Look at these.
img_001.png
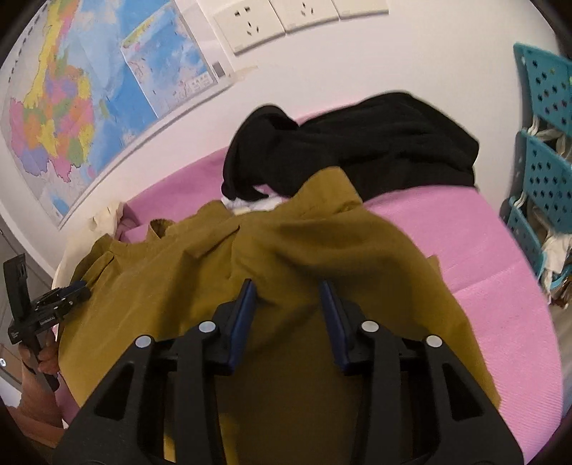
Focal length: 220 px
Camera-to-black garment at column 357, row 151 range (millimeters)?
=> 195
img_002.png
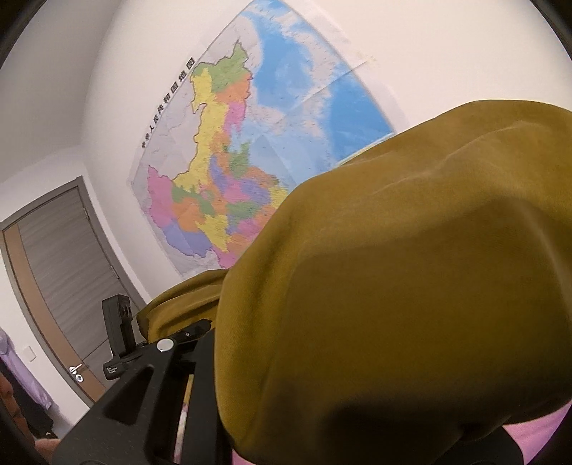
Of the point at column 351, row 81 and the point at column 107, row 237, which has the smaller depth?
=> point at column 351, row 81
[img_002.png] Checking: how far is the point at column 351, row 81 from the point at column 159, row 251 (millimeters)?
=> 939
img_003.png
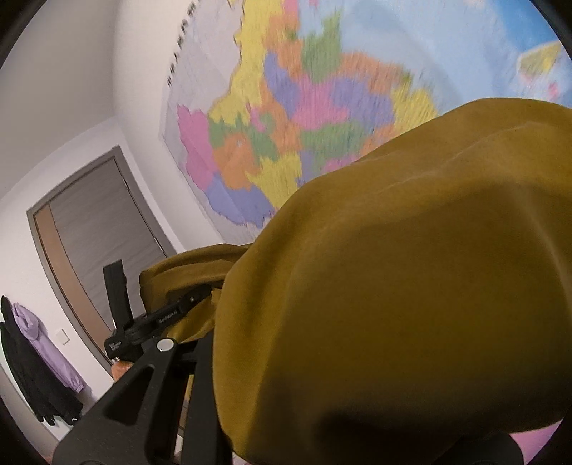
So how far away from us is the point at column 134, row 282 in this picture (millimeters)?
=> 1159
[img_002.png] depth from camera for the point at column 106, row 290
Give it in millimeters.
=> 1118
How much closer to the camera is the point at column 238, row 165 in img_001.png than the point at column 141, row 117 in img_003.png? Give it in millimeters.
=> 425
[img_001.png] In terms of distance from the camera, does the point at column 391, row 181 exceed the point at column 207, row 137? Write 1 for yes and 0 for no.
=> 0
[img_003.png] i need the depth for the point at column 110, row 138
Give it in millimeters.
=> 1179
